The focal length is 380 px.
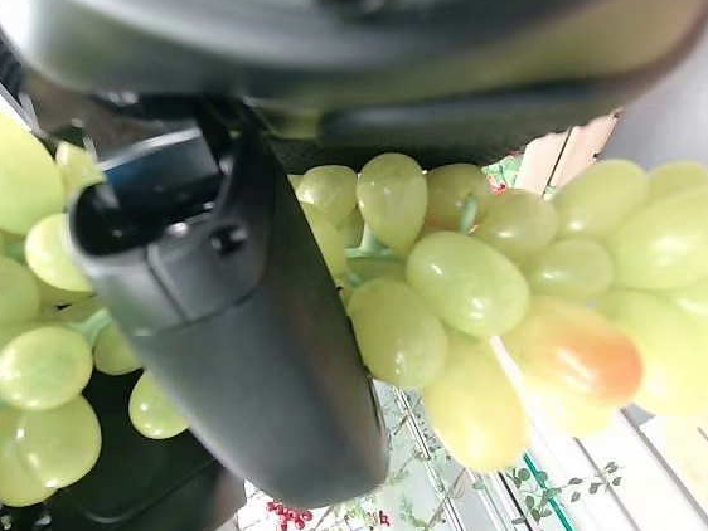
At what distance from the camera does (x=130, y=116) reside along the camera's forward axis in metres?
0.053

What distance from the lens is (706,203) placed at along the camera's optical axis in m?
0.094

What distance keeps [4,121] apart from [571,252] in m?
0.137

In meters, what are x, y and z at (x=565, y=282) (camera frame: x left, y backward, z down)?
(-0.055, -0.101, 0.005)

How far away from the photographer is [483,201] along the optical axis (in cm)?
10.1

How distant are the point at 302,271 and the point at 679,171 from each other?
11.1cm

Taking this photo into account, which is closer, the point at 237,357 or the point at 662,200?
the point at 237,357

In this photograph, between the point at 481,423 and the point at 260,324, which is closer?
the point at 260,324

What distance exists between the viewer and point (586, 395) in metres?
0.081

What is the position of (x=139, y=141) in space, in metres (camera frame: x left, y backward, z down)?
(0.030, -0.053, -0.017)

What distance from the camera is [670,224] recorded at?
0.096 metres

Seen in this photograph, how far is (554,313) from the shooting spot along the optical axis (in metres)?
0.090

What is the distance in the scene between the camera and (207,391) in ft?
0.195

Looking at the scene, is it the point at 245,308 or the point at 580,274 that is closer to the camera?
the point at 245,308

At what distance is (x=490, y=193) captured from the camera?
0.335 feet

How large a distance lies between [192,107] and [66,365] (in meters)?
0.059

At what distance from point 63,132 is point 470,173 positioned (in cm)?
8.6
